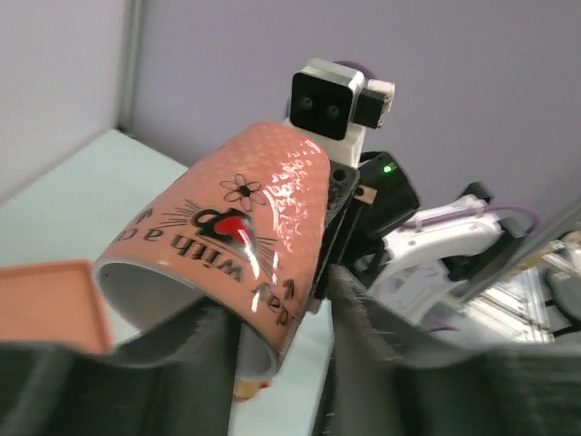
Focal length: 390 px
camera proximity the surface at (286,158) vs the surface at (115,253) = the surface at (115,253)
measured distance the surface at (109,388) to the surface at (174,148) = 106.2cm
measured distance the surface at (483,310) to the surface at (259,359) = 113.8cm
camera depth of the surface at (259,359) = 13.4cm
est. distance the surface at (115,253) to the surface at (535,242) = 97.0cm
